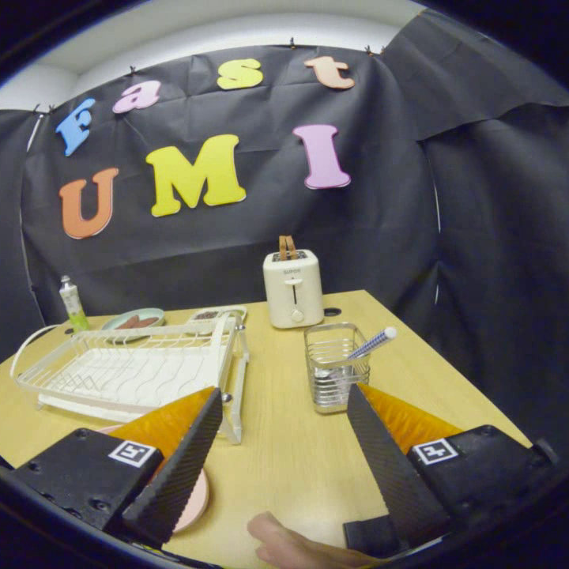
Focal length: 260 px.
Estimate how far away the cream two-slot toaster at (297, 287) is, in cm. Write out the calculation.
Physical size ≈ 11.9 cm
Endpoints: (266, 291), (320, 285)
Size in pixels = √((320 − 266)² + (291 − 285)²) = 54 px
Depth = focal length × physical size / size in pixels = 260 × 11.9 / 54 = 57.3 cm
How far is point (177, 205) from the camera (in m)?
0.767
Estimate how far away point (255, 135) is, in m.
0.722
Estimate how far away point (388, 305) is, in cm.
91.6
